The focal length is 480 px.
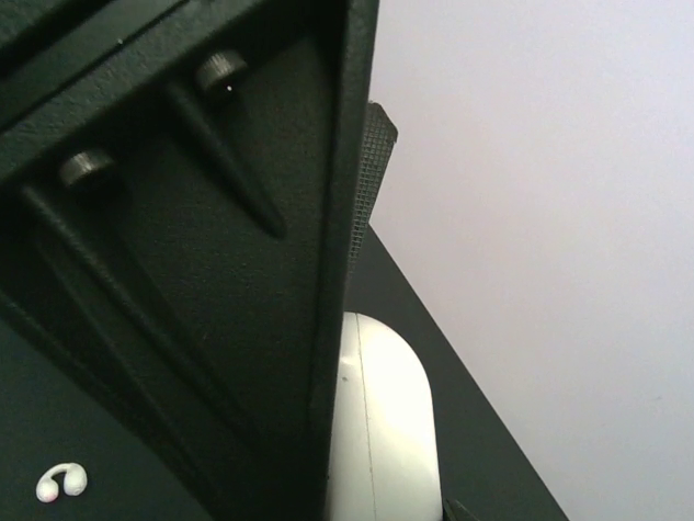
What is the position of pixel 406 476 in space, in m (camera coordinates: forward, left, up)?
(0.090, -0.011, -0.041)

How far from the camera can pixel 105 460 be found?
1.081ft

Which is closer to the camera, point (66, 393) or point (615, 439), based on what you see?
point (66, 393)

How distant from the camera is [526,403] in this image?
0.693m

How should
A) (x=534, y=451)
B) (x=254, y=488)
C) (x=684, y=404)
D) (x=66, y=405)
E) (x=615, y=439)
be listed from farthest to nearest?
1. (x=534, y=451)
2. (x=615, y=439)
3. (x=684, y=404)
4. (x=66, y=405)
5. (x=254, y=488)

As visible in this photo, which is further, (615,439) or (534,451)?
(534,451)

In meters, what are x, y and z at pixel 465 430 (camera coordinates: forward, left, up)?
(0.619, -0.154, -0.221)

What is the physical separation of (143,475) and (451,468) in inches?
14.09

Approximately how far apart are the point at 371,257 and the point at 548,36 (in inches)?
14.63

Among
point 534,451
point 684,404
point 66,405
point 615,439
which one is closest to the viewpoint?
point 66,405

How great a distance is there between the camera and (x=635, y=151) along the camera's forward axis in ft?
1.855

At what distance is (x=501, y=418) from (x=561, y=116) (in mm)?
438

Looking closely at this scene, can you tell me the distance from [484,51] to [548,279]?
323 millimetres

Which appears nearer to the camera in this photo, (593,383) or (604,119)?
(604,119)

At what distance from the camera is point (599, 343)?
623 mm

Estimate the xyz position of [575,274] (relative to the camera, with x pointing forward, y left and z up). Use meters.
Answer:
(0.627, -0.299, -0.019)

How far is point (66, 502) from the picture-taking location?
0.985 ft

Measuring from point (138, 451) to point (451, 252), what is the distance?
51.5cm

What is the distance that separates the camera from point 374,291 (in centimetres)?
67.2

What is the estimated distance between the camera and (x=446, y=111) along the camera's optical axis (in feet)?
2.276

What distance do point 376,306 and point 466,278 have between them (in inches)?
6.21

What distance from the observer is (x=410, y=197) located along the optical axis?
29.60 inches

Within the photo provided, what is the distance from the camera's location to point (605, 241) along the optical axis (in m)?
0.599
